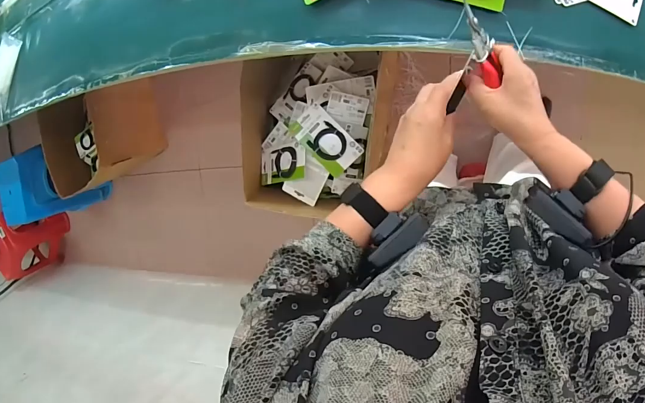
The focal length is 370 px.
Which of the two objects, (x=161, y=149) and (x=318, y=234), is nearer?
(x=318, y=234)

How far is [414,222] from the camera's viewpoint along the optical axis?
1.202 ft

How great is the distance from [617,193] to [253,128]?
86.1 cm

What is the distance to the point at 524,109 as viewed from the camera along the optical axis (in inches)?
12.60

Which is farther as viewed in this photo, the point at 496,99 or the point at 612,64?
the point at 612,64

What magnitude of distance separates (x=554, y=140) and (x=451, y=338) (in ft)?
0.790

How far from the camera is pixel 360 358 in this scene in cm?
20.4

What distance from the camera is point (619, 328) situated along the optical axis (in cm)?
15.0

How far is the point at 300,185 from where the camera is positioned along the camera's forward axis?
98.0 centimetres

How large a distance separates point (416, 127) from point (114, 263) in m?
2.068

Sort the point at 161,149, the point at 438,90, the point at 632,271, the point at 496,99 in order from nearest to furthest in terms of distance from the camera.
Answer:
the point at 632,271, the point at 496,99, the point at 438,90, the point at 161,149

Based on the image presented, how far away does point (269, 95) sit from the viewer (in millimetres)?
1041

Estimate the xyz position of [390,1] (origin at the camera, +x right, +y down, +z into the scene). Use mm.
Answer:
(90, -328, 534)

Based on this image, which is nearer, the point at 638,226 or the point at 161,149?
the point at 638,226

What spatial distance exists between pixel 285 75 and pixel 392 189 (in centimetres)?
81.8

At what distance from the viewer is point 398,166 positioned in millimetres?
376

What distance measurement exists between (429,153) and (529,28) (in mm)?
327

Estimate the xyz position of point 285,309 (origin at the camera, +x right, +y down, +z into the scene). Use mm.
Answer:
(-39, 105, 357)

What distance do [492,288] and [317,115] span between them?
76.1cm

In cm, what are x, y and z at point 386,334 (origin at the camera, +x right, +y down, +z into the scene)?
(3.6, 8.0, 21.0)

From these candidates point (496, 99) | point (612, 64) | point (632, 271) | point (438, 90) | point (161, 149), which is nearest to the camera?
point (632, 271)

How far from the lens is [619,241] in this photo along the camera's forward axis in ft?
0.867

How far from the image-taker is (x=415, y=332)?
208mm
